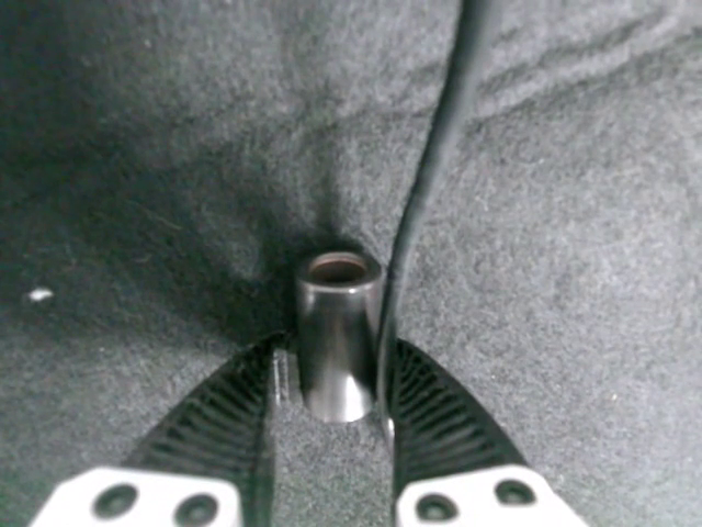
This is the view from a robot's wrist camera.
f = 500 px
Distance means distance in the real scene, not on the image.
The spot at pixel column 587, row 156 is how far from the spot at pixel column 540, row 86?
approximately 2.5 cm

The dark sleeve seen at column 339, row 329 is how far from the spot at pixel column 69, row 451?
approximately 12.0 cm

The spot at pixel column 170, row 249 is how far from the spot at pixel column 692, row 64?
approximately 15.4 cm

The spot at pixel column 572, row 307 is how far from the spot at pixel column 172, row 161?
approximately 13.4 cm

